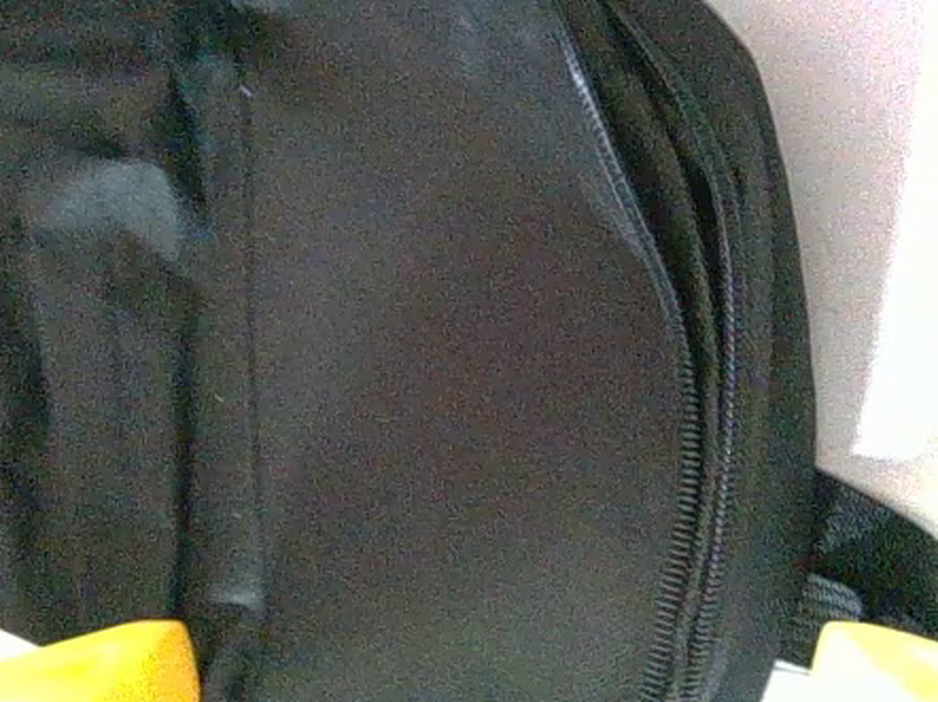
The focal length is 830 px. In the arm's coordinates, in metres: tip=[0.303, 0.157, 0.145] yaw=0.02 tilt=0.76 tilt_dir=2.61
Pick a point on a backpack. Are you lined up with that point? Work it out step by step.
Backpack: at (315, 221)
Going straight down, the gripper lands at: (849, 476)
Gap right in the image ≈ -0.141 m
Gap up in the image ≈ 0.062 m
Image right, in the arm's axes = (cos(yaw), sin(yaw)) = (cos(0.02), sin(0.02)) = (1.000, 0.020)
Image up, in the arm's axes = (-sin(yaw), cos(yaw)) = (-0.020, 1.000)
Move = gap right × image right + gap up × image up = -0.141 × (1.000, 0.020) + 0.062 × (-0.020, 1.000) = (-0.142, 0.059) m
Goal = tip + move = (0.303, 0.157) + (-0.142, 0.059) = (0.161, 0.216) m
Distance to move = √((-0.142)² + 0.059²) = 0.154 m
Lined up (within 0.02 m)? 0.154 ≥ 0.02, so no
